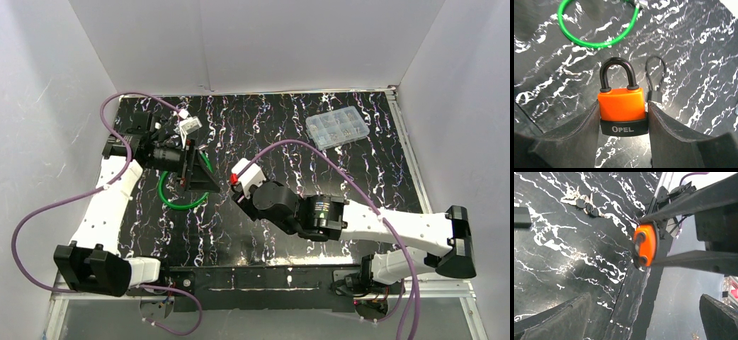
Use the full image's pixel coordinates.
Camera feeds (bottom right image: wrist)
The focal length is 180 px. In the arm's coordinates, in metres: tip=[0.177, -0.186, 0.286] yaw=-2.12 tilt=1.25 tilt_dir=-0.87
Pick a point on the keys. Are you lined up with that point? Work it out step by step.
Keys: at (581, 202)
Where the gripper would land, going straight down: (544, 310)
Offset right in the picture ≈ 0.042 m
Offset up in the picture ≈ 0.245 m
Picture right, in the arm's axes = (cos(yaw), sin(yaw)) = (cos(-2.12), sin(-2.12)) = (-0.522, -0.853)
Picture up, in the arm's axes = (-sin(yaw), cos(yaw)) = (0.853, -0.522)
Move = offset right * picture right + offset up * picture up = 0.042 * (-0.522, -0.853) + 0.245 * (0.853, -0.522) = (0.187, -0.164) m
New position = tip + move = (0.177, -0.186) + (0.187, -0.164) = (0.364, -0.350) m
Distance to move = sqrt(0.187^2 + (-0.164)^2) = 0.249 m
Lined up (within 0.02 m)? 0.249 >= 0.02, so no
